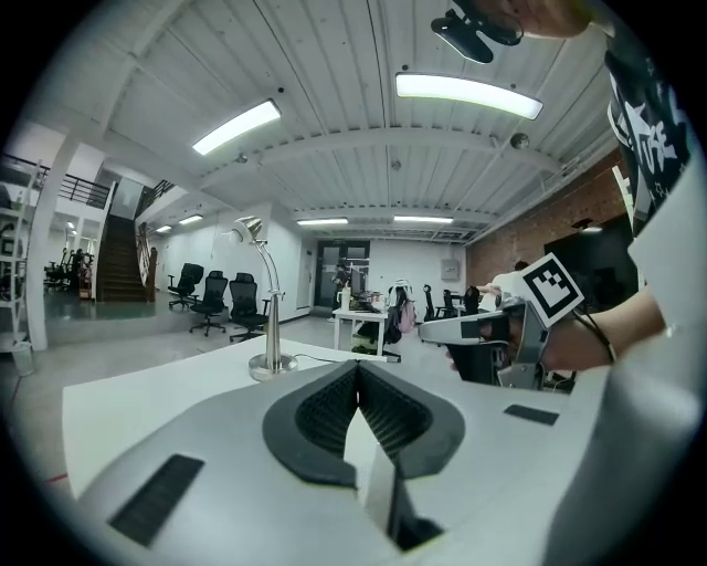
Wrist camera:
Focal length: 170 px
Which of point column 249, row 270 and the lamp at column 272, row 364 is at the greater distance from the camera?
Point column 249, row 270.
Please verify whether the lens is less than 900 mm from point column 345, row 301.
No.
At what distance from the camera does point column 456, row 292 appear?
Roughly 463 cm.
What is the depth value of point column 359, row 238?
Roughly 515 cm.
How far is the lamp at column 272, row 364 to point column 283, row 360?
Roughly 5 cm.
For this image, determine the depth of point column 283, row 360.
Roughly 48 cm.
